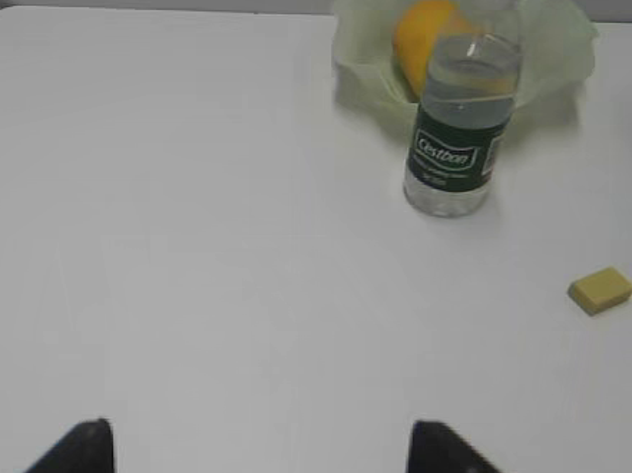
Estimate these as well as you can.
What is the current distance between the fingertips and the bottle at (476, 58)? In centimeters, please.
36.5 cm
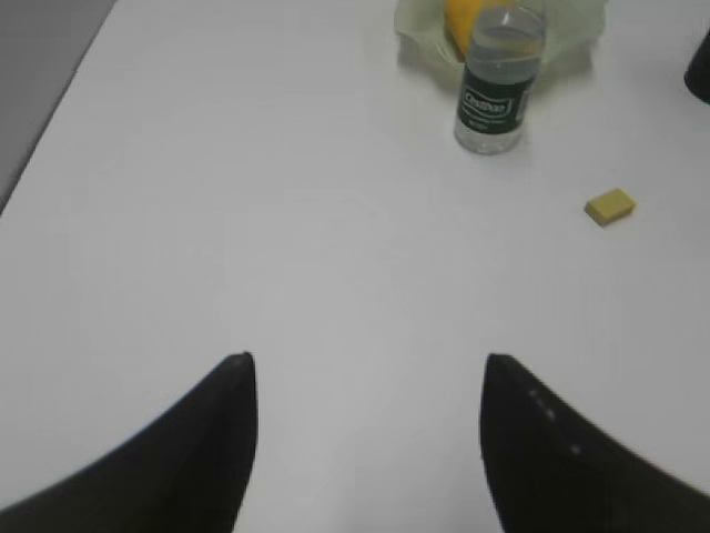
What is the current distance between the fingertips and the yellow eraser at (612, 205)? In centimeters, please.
37.2 cm
